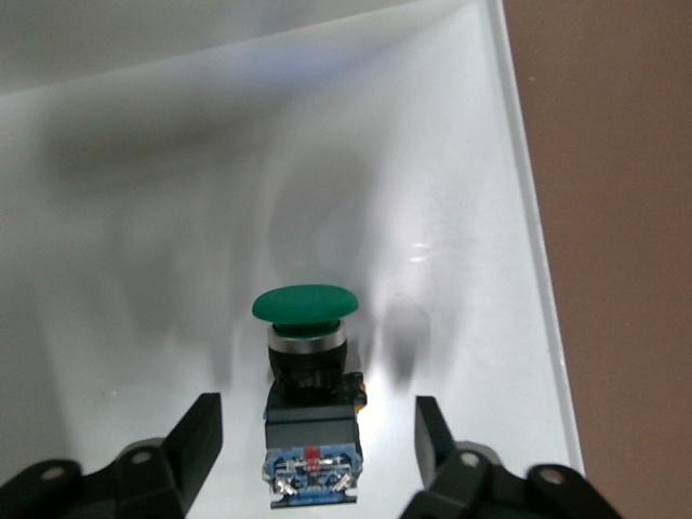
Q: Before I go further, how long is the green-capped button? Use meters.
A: 0.037
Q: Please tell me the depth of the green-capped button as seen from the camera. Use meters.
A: 0.148
